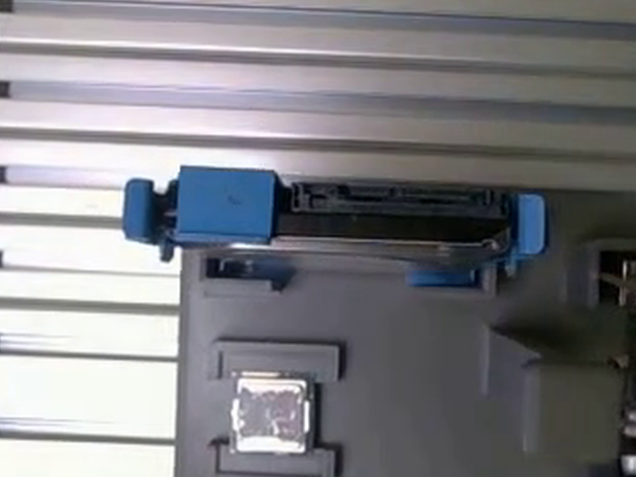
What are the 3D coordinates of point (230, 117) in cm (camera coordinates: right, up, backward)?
(-4.0, 5.6, -38.5)

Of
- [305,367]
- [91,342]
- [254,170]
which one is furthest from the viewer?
[91,342]

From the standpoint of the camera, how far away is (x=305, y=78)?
383mm

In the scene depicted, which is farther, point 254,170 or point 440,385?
point 440,385

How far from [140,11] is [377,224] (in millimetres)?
219

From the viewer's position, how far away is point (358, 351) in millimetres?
369

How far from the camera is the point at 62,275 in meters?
0.387

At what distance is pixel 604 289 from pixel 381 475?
13.1cm

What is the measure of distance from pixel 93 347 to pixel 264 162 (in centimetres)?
11.8

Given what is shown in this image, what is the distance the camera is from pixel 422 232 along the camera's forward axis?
8.75 inches

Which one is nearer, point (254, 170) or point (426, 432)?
point (254, 170)

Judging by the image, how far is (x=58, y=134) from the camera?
1.282 ft

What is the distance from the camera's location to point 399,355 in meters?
0.367

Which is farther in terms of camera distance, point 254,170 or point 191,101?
point 191,101

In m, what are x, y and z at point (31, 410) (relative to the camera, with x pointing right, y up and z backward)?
(-0.134, -0.081, -0.386)

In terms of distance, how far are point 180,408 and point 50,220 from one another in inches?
4.25

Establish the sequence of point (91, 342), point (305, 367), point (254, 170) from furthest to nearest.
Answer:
1. point (91, 342)
2. point (305, 367)
3. point (254, 170)

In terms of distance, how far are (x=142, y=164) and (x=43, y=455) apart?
144 mm

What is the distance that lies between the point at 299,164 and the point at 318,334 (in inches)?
3.13

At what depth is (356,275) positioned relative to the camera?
1.212 ft

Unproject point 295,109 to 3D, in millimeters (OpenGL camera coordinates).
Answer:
(-10, 60, -383)

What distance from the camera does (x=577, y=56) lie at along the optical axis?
37.5 cm

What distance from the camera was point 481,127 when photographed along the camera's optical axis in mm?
377
